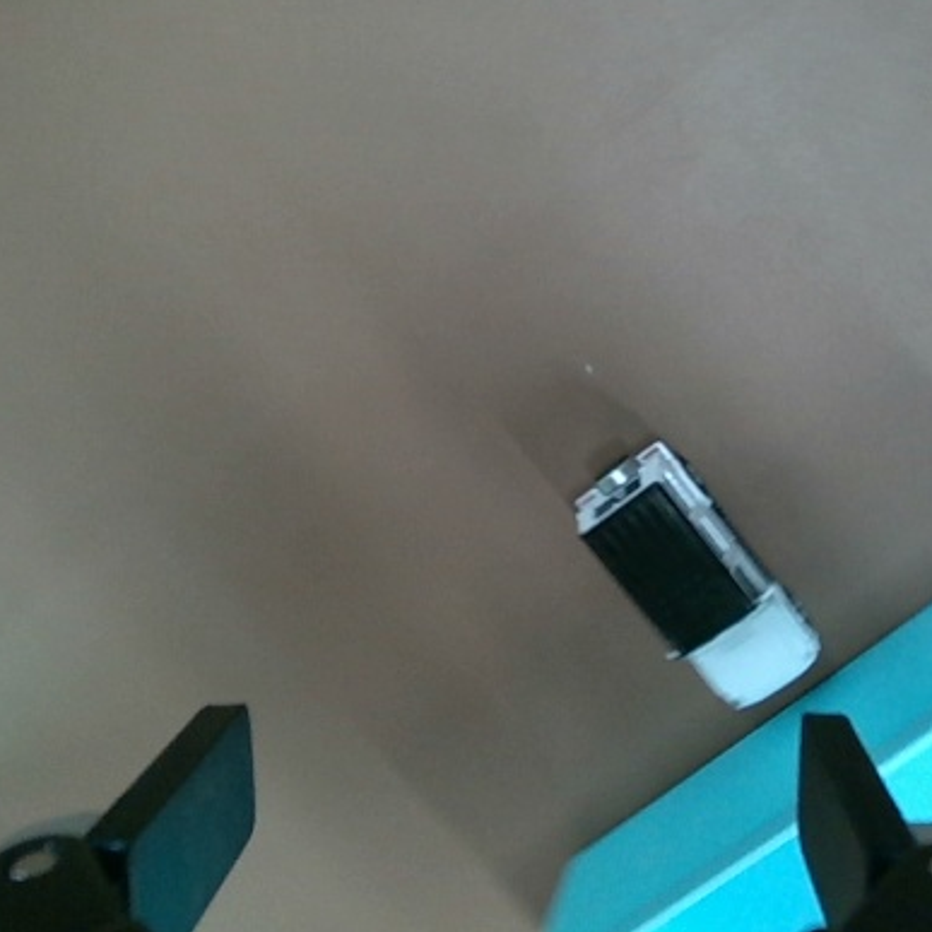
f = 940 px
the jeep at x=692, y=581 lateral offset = 53 mm to the right
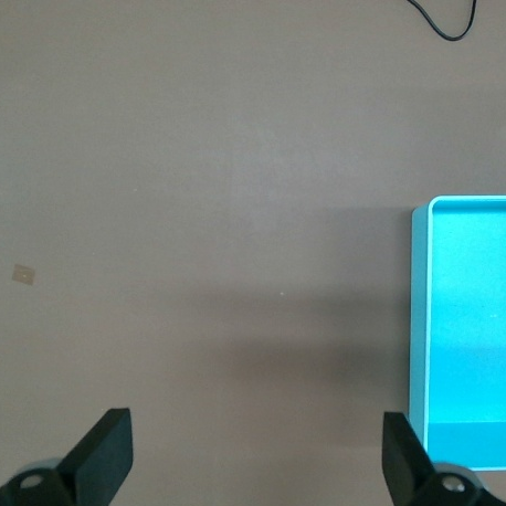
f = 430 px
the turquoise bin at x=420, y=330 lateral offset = 174 mm to the right
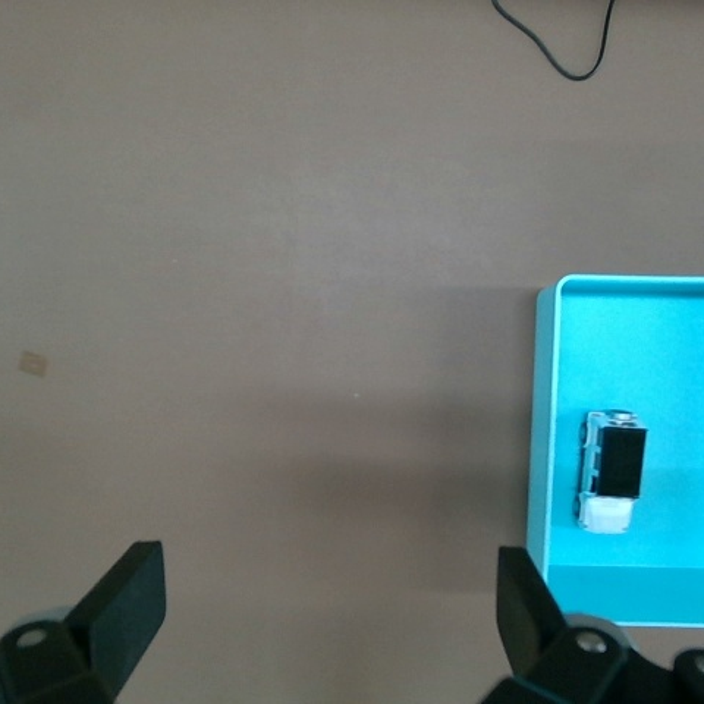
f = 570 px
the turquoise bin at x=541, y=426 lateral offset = 176 mm to the right
